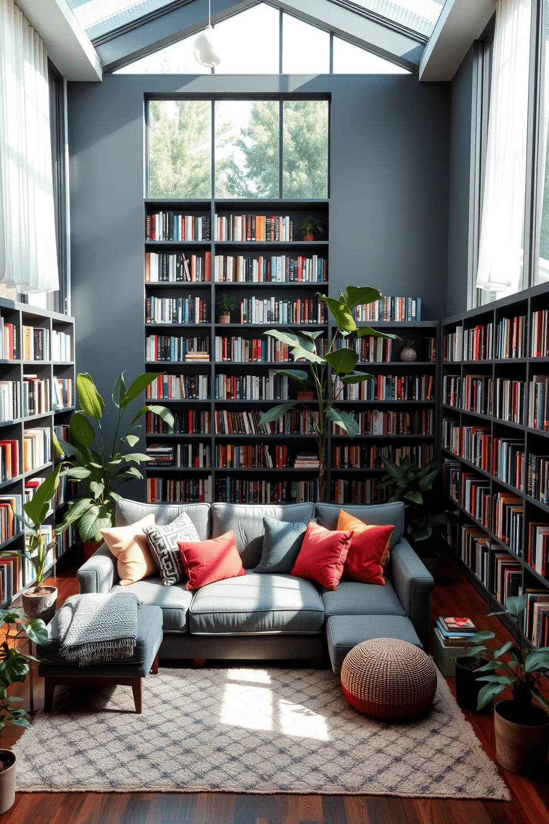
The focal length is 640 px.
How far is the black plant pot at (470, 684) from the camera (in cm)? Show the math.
Endpoints: (472, 656), (468, 710)
True size ≈ 26.3 cm
Size in the image = √((472 - 468)² + (710 - 656)²) = 54 px
Distance from the camera = focal length · true size / size in the image = 640 · 26.3 / 54 = 311.7 cm
